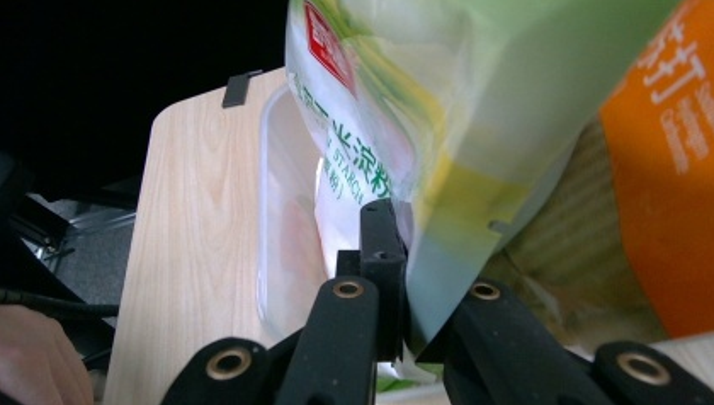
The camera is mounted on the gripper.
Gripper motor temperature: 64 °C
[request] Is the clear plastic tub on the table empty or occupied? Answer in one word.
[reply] Occupied
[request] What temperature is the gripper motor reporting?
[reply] The gripper motor is reporting 64 °C.
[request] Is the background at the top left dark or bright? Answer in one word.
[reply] Dark
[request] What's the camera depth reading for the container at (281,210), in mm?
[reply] Depth: 162mm.
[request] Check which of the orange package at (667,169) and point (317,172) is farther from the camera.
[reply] Point (317,172) is further.
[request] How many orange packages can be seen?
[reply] Just one
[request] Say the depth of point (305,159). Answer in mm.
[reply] 203mm or so.
